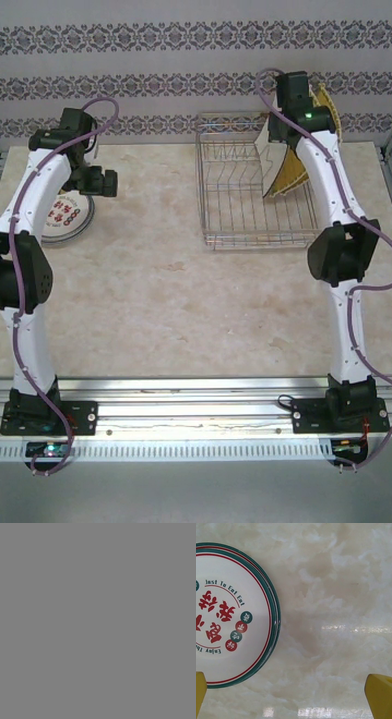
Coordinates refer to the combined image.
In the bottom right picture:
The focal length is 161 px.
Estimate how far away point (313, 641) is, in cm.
24.1
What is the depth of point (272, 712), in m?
0.255
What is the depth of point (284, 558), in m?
0.235
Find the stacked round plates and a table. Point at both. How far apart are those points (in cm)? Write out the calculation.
Stacked round plates: pixel (213, 613), depth: about 21.7 cm
Table: pixel (343, 605), depth: about 23.4 cm
Gap across the image: about 18.3 cm
Depth gap = 23.4 - 21.7 = 1.7 cm
Total distance = sqrt(gap across the image^2 + depth gap^2) = sqrt(18.3^2 + 1.7^2) = 18.4 cm
